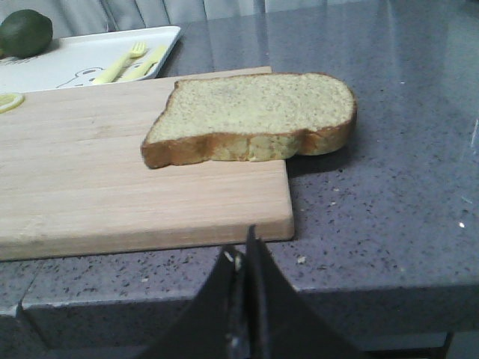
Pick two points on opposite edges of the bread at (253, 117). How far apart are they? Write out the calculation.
Actual size ≈ 13.9 cm
Edge pixels: (153, 124), (355, 110)
Size in pixels = √((355 - 153)² + (124 - 110)²) = 202 px
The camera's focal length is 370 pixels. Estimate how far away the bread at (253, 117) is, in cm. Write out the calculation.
Depth = focal length · actual size / size in pixels = 370 · 13.9 / 202 = 25.5 cm
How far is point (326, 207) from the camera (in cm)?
21.7
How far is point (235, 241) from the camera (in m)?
0.199
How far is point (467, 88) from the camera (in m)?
0.327
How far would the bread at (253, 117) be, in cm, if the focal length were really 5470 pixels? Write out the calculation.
Depth = focal length · actual size / size in pixels = 5470 · 13.9 / 202 = 376.4 cm
